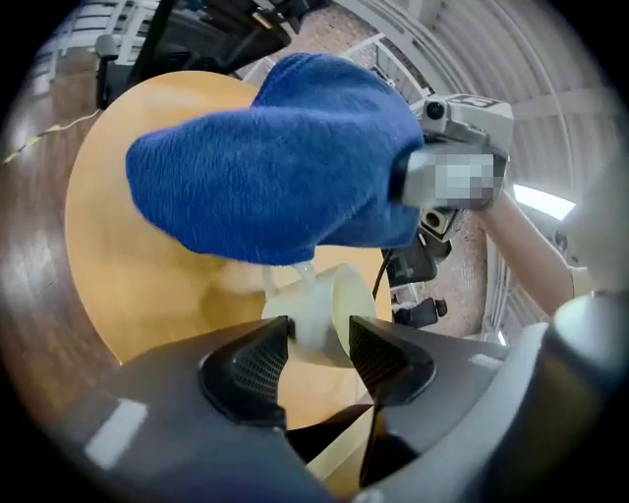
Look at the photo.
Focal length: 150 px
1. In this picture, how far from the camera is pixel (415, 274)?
Roughly 93.0 centimeters from the viewpoint.
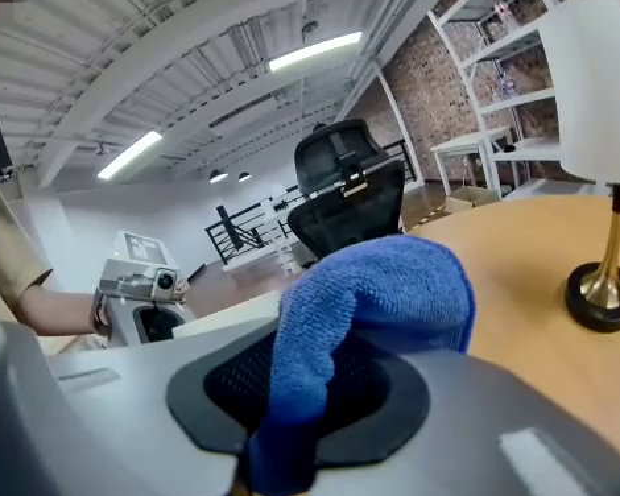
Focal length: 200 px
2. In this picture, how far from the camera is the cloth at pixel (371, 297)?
Roughly 7.5 centimeters from the viewpoint.
